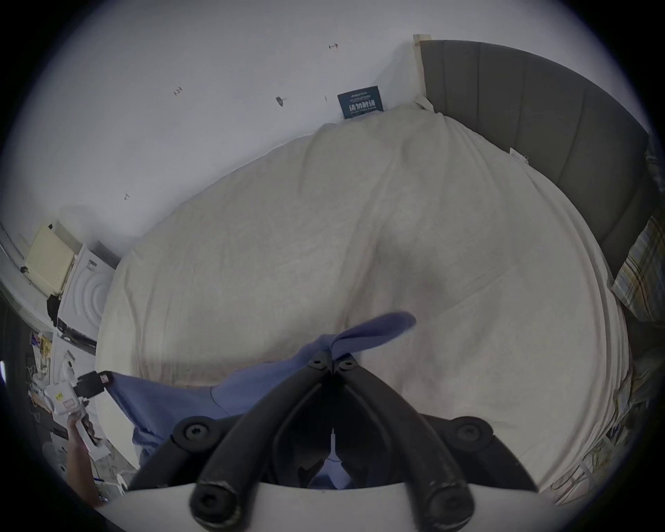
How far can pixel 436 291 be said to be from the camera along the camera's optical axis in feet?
0.775

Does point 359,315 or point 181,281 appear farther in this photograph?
point 181,281

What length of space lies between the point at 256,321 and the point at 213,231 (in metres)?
0.338

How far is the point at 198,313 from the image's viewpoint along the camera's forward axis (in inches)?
13.58

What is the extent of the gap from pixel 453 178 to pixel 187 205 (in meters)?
0.959

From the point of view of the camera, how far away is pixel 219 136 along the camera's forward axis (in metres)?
0.621

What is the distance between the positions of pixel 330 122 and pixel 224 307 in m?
0.797

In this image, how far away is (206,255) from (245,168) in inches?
17.04

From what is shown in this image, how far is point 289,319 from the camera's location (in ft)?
0.931

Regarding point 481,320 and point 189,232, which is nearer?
point 481,320

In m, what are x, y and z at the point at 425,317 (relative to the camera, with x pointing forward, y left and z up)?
(0.227, -0.117, -0.064)

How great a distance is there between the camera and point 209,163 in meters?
0.704

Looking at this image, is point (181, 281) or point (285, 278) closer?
point (285, 278)

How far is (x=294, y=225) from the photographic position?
15.04 inches

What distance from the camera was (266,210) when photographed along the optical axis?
446 millimetres

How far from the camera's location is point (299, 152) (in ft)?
1.890

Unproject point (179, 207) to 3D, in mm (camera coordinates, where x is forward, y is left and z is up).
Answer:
(739, 740, 286)

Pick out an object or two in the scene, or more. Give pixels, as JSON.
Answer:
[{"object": "plaid pillow", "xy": [644, 273]}]
